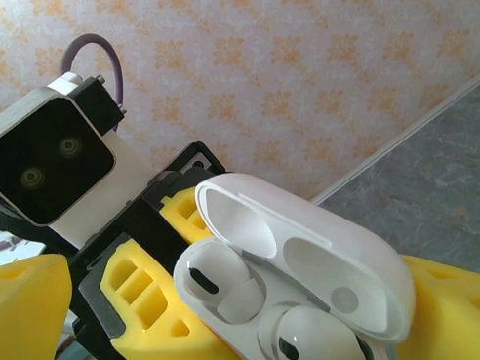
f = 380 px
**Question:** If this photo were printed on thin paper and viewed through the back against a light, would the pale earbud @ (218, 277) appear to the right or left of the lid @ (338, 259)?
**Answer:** right

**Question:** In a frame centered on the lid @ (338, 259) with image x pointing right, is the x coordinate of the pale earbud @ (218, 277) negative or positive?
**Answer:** negative

